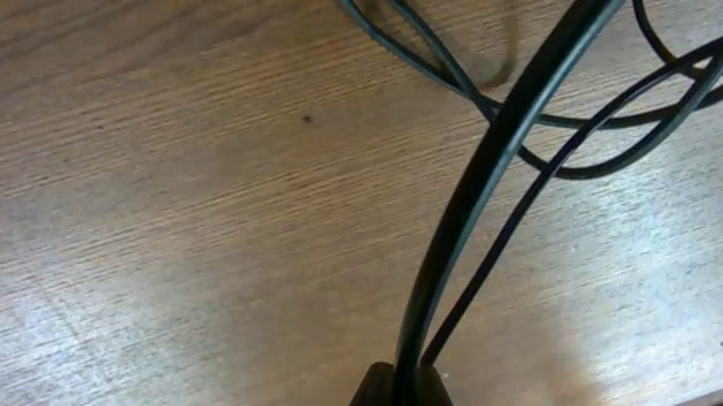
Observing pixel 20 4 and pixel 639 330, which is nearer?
pixel 20 4

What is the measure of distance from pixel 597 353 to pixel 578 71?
0.547ft

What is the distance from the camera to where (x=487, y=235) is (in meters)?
0.236

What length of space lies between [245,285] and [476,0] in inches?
5.91

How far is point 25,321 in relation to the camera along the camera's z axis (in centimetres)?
23.1

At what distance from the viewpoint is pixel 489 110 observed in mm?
202

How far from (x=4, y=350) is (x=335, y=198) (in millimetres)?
156

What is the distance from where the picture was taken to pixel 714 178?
23.4cm

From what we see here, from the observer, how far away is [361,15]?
7.14 inches

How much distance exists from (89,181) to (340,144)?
0.306 ft

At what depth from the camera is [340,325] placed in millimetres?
252

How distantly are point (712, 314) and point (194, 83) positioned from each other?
0.294 m

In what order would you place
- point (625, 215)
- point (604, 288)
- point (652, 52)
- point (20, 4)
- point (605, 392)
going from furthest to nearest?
point (605, 392) → point (604, 288) → point (625, 215) → point (652, 52) → point (20, 4)

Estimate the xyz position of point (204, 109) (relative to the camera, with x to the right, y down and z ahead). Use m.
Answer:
(-0.056, -0.034, 0.195)

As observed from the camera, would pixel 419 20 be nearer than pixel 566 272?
Yes

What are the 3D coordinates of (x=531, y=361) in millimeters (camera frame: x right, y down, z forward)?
(94, 87, 280)

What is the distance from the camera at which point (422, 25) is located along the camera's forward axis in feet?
0.608

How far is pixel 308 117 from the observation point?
0.200 meters

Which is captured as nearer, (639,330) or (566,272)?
(566,272)

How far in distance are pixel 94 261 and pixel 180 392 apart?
8.1cm

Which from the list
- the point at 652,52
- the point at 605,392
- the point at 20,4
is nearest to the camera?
the point at 20,4

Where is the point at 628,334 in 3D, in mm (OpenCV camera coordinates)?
(150, 74, 280)

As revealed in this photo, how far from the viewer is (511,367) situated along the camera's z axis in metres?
0.281
